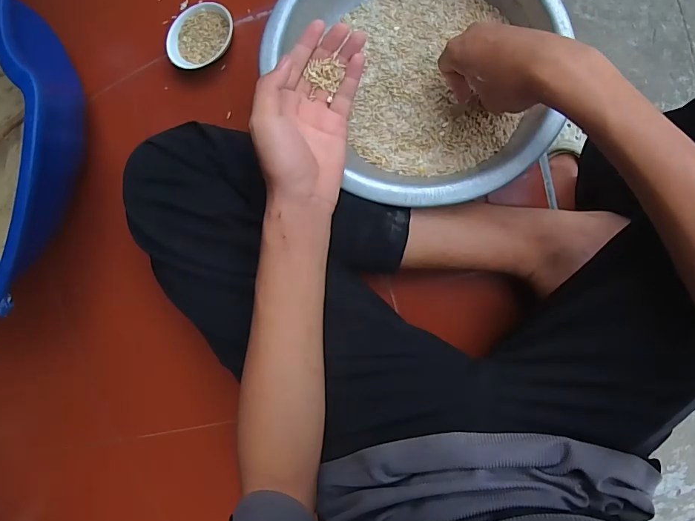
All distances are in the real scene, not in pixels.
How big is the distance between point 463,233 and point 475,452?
0.210 meters

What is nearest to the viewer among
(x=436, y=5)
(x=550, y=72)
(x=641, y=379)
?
(x=550, y=72)

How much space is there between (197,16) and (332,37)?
0.749 feet

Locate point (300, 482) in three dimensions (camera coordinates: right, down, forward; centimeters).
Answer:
(-4.6, 19.4, 36.9)

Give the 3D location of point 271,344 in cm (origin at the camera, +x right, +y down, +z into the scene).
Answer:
(-6.3, 6.8, 36.7)

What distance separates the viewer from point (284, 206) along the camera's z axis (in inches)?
14.03

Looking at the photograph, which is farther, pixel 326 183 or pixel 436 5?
pixel 436 5

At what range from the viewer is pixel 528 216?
0.445m

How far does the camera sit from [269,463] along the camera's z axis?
35.8 centimetres

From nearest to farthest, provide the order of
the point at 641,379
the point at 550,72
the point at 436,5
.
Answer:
the point at 550,72 < the point at 641,379 < the point at 436,5

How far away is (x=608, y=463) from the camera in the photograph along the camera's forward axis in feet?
1.046

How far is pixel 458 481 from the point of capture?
34.4 cm

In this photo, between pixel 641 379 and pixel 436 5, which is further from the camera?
pixel 436 5

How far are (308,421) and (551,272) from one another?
27.8 cm

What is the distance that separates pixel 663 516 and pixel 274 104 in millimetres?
1232

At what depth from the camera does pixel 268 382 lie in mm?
365

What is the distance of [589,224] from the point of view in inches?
17.44

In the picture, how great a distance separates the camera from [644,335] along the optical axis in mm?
333

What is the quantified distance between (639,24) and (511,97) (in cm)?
62.3

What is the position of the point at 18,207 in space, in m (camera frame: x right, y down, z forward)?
(-0.340, -0.069, 0.377)

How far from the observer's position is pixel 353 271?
480mm

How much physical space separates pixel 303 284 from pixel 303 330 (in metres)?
0.039
